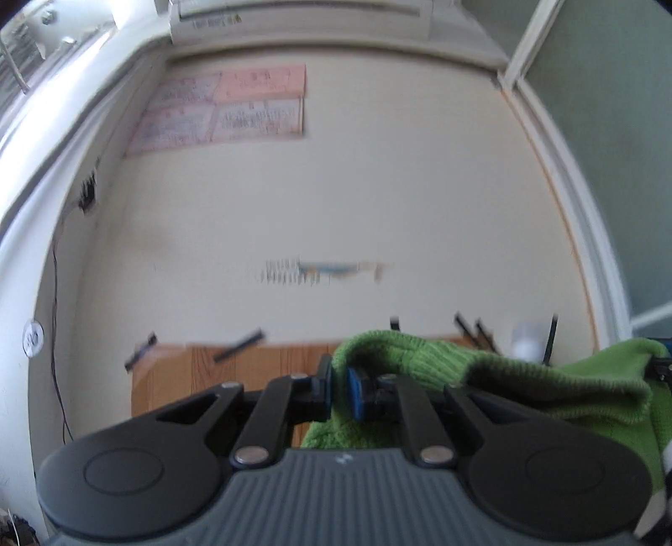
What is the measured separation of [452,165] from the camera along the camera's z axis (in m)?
0.781

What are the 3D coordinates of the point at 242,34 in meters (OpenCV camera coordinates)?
(-0.402, -1.009, 0.891)

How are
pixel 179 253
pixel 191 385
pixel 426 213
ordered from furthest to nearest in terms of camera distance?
pixel 426 213 > pixel 179 253 > pixel 191 385

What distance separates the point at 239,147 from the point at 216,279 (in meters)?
0.387

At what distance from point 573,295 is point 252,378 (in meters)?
0.805

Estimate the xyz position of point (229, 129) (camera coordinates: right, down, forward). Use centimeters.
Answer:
(-32.8, -45.4, 77.5)

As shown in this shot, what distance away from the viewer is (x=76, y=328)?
552 mm

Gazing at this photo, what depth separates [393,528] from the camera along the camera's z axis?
3.9 centimetres

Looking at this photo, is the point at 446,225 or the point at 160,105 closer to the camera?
the point at 446,225

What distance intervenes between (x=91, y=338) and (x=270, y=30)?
1222 mm

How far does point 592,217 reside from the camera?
0.697 meters

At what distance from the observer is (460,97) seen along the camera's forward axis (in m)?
0.908

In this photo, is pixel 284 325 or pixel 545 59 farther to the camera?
pixel 545 59

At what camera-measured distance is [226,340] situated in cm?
57.8

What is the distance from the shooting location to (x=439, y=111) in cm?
86.5

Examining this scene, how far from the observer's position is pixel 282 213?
0.686 meters

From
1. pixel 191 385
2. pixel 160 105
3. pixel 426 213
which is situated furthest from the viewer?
pixel 160 105

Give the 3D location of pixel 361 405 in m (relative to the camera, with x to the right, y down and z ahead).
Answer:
(0.006, 0.040, 0.102)

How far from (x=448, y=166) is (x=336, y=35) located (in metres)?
0.740

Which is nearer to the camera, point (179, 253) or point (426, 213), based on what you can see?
point (179, 253)

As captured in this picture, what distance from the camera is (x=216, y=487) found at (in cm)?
4.7

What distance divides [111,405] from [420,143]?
3.369 ft

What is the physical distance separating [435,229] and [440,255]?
6.8 centimetres
